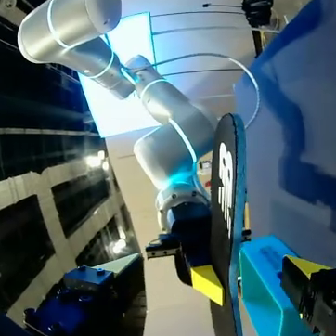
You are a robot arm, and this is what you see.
- Which is nearer to us in this shot, the insole located at <226, 235> or point <214, 84>? Return JSON.
- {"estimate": "insole located at <226, 235>"}
- In this image, is point <262, 256> over 100 cm away from the camera? Return JSON.
- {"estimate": false}
- Point <101, 257> — depth? [centimeters] Return JSON.
- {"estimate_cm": 520}
- What depth does the camera see point <80, 228> at? [centimeters] Return JSON.
- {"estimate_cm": 462}
- How far into the scene is point <157, 162>, counting from the camera? [centimeters] Return JSON.
- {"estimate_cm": 38}
- Let me know the depth of point <57, 92>. [centimeters] Return JSON.
- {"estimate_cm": 414}
